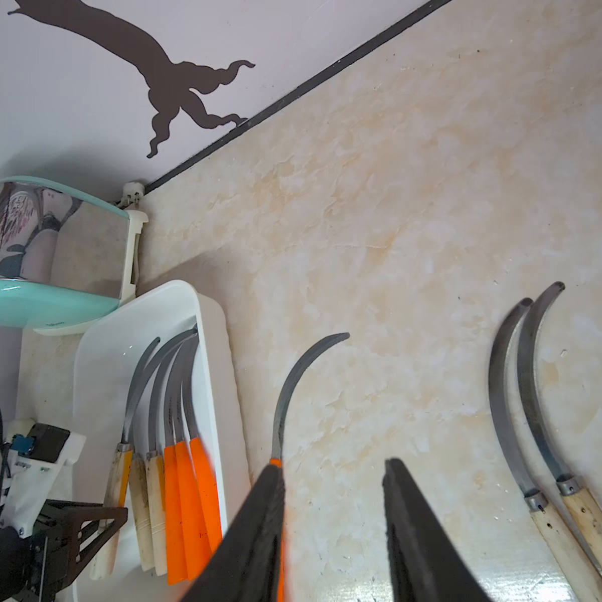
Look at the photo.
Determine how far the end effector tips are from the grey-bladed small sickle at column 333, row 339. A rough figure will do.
Estimated at 32 cm.
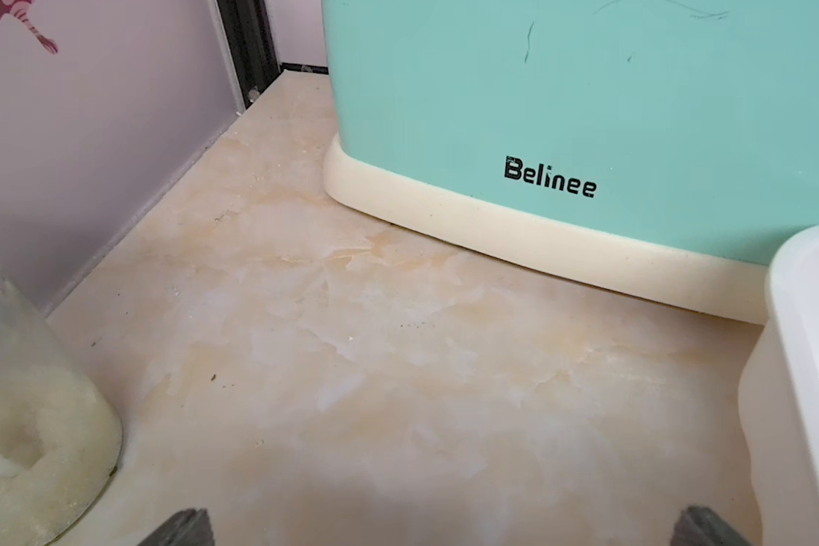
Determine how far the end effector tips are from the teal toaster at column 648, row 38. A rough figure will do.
Estimated at 17 cm.
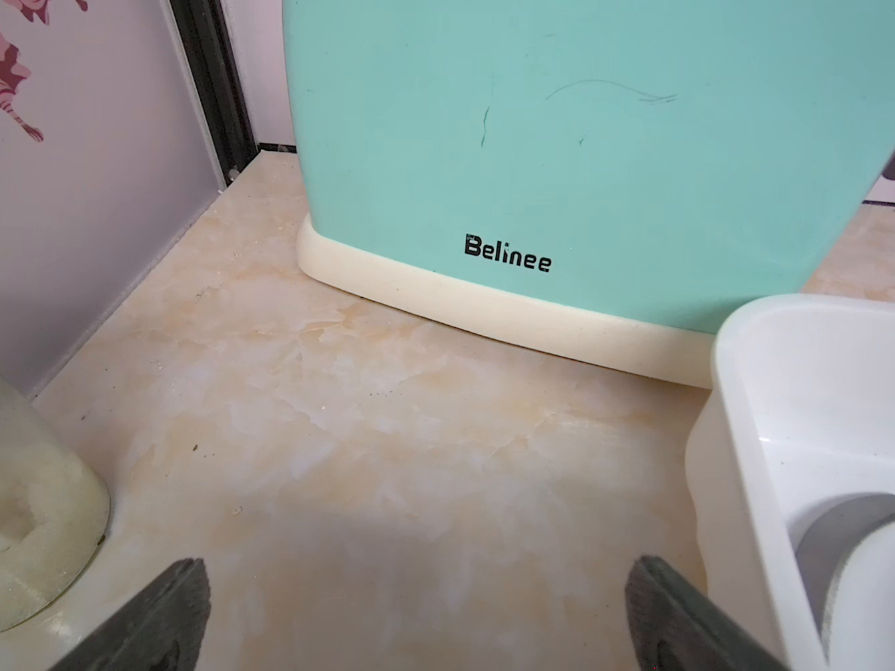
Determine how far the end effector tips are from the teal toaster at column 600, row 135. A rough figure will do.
Estimated at 16 cm.
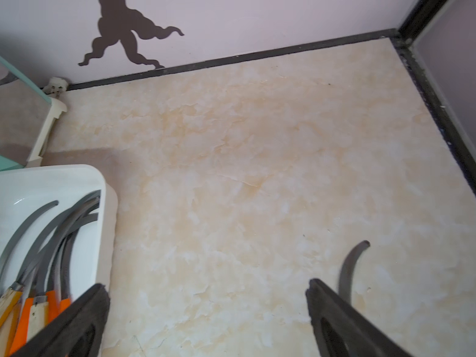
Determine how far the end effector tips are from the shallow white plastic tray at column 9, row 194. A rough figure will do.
Estimated at 45 cm.
